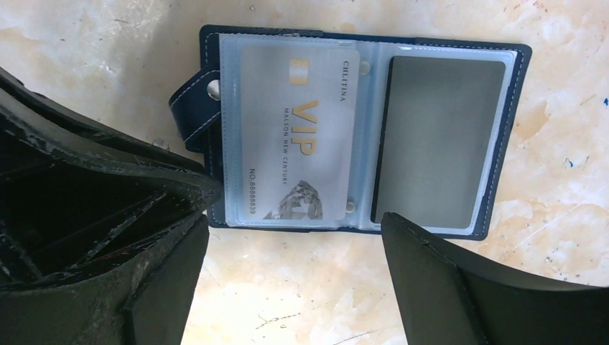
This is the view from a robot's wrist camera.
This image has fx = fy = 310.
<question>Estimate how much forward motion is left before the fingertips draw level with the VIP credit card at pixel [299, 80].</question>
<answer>~4.4cm</answer>
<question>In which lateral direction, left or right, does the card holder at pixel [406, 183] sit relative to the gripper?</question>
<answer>Right</answer>
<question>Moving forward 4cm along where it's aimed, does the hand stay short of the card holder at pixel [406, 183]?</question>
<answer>No</answer>
